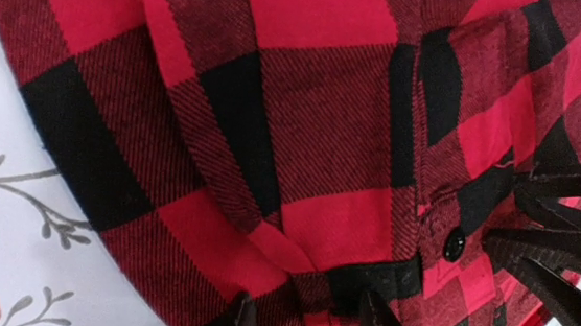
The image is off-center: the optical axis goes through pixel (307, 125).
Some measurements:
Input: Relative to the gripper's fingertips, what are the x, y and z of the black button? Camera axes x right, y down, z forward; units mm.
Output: [51, -10, 20]
